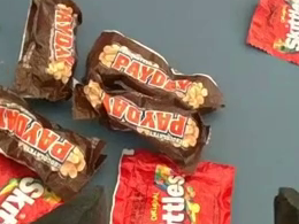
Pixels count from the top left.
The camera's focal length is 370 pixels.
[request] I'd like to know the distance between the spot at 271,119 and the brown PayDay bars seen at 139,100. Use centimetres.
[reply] Approximately 10.9 centimetres.
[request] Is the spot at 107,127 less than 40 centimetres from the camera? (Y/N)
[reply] Y.
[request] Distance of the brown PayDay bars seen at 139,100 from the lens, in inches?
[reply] 9.2 inches from the camera.
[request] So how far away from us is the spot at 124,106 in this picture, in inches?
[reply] Close to 8.7 inches.
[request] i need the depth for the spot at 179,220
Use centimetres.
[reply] Depth: 21.2 centimetres.
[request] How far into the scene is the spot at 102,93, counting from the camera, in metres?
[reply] Somewhere near 0.221 metres.
